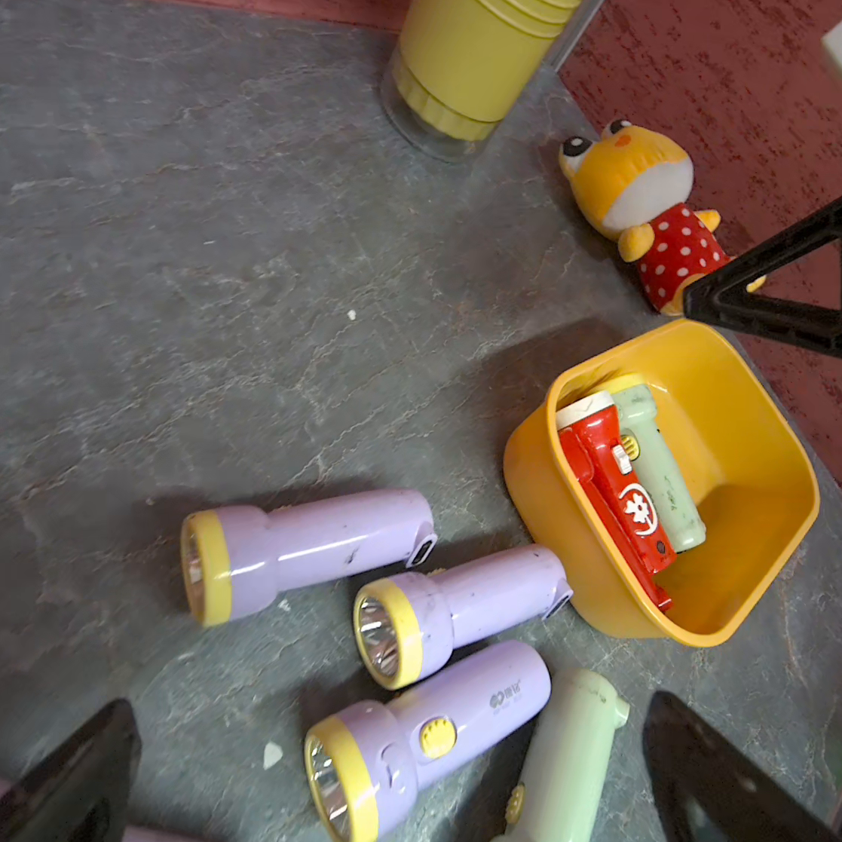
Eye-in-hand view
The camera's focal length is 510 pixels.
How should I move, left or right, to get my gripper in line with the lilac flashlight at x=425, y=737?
right
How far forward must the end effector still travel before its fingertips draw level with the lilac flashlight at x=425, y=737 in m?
0.074 m
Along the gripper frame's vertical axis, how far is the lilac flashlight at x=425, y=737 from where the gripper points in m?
down 0.115 m
